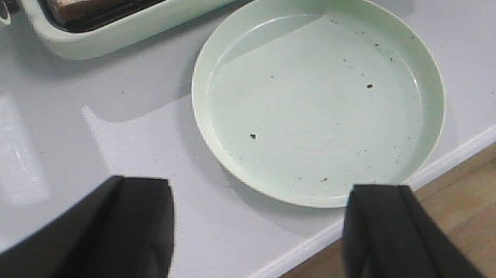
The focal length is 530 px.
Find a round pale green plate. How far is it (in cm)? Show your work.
Location: (318, 92)
Edge pixels: (204, 139), (428, 54)
Span in the image = √((428 − 204)² + (139 − 54)²) = 240 px
Actual span ≈ 18.2 cm
Distance from the camera = focal length × actual span / span in the image = 530 × 18.2 / 240 = 40.2 cm
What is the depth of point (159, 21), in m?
0.388
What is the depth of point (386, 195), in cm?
10.7
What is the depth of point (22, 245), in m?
0.084
